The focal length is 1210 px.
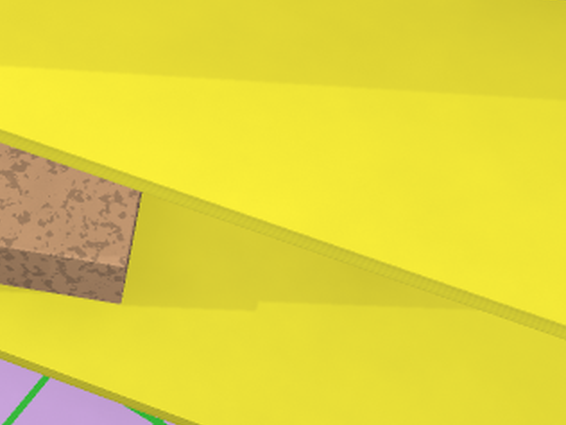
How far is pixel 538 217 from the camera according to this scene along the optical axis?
420 millimetres

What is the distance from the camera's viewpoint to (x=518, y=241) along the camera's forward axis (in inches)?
16.21

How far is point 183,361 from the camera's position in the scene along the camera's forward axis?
1.710ft

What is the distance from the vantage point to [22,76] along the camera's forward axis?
0.419 m

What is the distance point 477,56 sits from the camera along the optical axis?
1.532ft

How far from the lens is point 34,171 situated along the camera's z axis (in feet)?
1.752

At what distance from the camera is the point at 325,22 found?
1.523 ft
